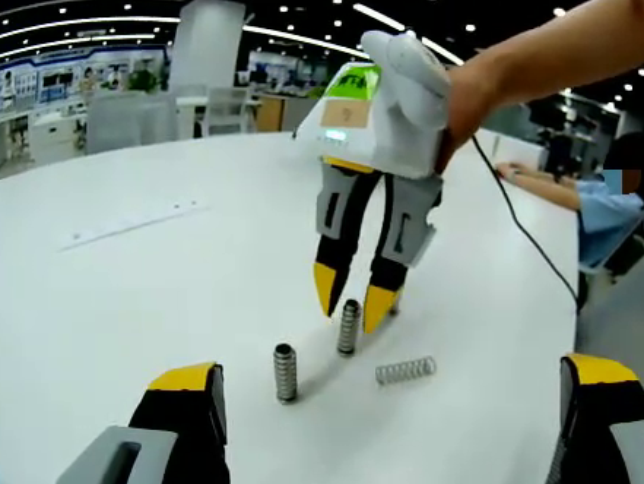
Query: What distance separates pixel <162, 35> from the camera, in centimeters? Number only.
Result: 450.7
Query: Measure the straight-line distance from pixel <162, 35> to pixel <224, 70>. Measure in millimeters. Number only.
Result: 1695
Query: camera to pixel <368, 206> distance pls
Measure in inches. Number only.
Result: 24.2
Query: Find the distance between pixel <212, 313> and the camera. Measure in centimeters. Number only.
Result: 30.4
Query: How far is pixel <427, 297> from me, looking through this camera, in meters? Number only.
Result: 0.358
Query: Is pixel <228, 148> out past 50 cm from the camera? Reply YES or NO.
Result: YES.
